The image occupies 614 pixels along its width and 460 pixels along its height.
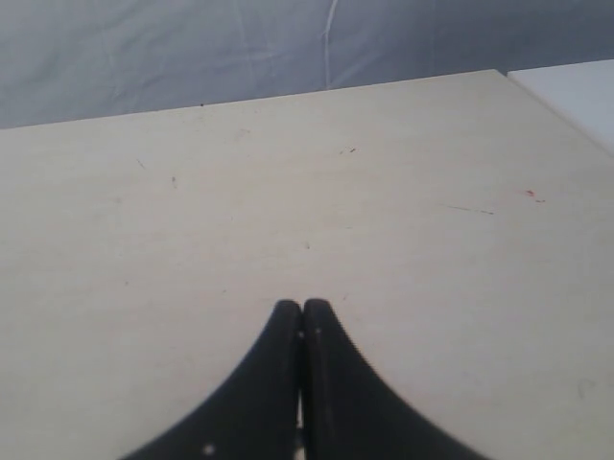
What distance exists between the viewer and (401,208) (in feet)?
1.444

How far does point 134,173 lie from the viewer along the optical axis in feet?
1.715

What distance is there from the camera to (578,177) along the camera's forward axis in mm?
460

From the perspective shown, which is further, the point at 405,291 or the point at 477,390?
the point at 405,291

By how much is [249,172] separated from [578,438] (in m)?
0.366

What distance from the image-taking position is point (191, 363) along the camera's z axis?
0.318 meters

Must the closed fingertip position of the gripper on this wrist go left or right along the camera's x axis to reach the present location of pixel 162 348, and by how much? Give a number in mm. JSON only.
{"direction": "left", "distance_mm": 99}

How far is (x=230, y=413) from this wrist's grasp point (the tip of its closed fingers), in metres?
0.052

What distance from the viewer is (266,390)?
0.076 metres

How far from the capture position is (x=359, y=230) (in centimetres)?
41.9

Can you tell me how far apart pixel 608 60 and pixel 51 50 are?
0.858 metres

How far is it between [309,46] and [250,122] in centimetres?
26.6

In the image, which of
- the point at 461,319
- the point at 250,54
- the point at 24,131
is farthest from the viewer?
the point at 250,54

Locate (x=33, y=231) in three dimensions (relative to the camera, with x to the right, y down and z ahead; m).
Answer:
(-0.257, 0.019, 0.450)

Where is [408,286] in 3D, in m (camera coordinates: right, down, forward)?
(0.078, 0.057, 0.360)

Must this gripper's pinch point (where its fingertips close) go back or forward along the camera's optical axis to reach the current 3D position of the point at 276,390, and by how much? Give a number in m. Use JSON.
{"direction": "back", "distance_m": 0.044}

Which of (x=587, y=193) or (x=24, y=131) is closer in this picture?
(x=587, y=193)

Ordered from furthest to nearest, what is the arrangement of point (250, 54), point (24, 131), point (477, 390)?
point (250, 54), point (24, 131), point (477, 390)

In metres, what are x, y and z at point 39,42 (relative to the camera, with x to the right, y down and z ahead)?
(-0.430, -0.272, 0.771)

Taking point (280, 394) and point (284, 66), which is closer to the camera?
point (280, 394)

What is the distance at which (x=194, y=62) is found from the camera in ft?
2.621

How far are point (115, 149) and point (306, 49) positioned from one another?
385 mm

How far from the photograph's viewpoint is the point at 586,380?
288mm

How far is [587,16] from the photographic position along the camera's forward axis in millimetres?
799

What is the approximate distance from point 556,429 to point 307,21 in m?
0.689

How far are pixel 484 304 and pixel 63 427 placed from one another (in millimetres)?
286

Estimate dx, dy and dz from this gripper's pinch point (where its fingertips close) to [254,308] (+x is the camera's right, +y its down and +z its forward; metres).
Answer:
(-0.038, 0.041, 0.233)
